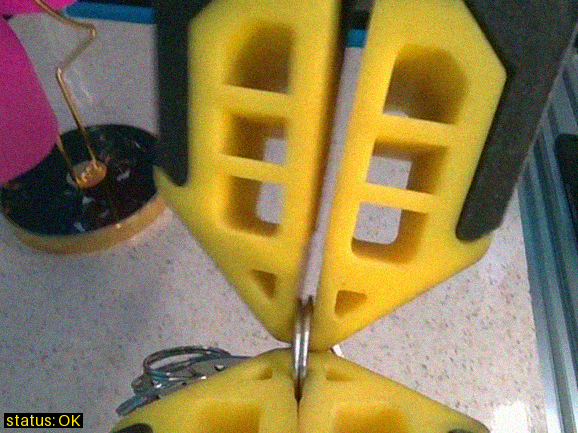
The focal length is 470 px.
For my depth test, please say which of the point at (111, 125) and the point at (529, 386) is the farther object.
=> the point at (111, 125)
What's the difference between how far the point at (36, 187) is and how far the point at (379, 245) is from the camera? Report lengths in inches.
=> 13.3 inches
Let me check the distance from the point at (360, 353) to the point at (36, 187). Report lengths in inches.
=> 12.4 inches
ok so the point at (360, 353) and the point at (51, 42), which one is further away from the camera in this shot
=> the point at (51, 42)
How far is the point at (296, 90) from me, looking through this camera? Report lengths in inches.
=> 2.6 inches
